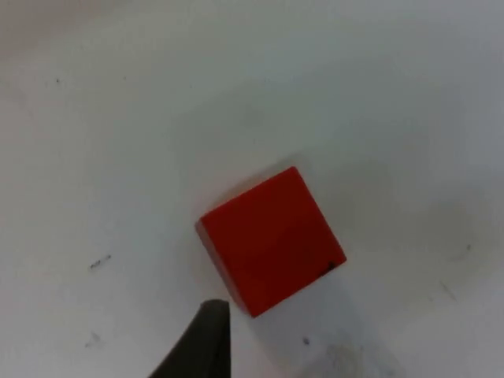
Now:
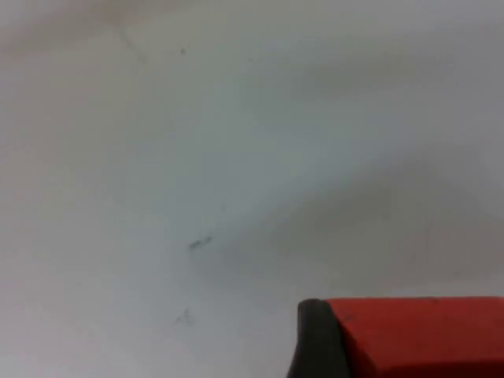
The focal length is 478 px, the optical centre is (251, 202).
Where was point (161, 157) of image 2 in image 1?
[45, 179]
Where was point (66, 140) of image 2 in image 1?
out of view
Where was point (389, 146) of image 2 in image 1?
[272, 132]
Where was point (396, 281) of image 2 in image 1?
hidden
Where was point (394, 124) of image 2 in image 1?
[273, 111]
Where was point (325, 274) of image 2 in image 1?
hidden
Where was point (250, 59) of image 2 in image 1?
[121, 70]
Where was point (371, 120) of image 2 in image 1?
[250, 110]
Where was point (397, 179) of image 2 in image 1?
[285, 161]
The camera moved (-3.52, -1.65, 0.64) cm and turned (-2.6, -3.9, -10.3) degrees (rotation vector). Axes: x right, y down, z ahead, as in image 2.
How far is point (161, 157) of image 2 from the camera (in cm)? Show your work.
Same point in image 1: (45, 179)
Lens distortion: small
Without the rotation = (45, 179) rotated by (2.6, 3.9, 10.3) degrees = (91, 125)
Parallax in x = 91 - 161 = -70 px
Pixels from centre = 91 - 251 = -160 px
Depth = (focal length · move right - pixels from centre · move ahead) / parallax = (478 · (-3.52) - (-160) · 0.64) / (-70) = (-1682.56 - (-102.4)) / (-70) = -1580.16 / (-70) = 22.6 cm
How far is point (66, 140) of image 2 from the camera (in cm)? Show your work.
Same point in image 1: out of view, so can't triangulate
Estimated depth ≈ 22.6 cm
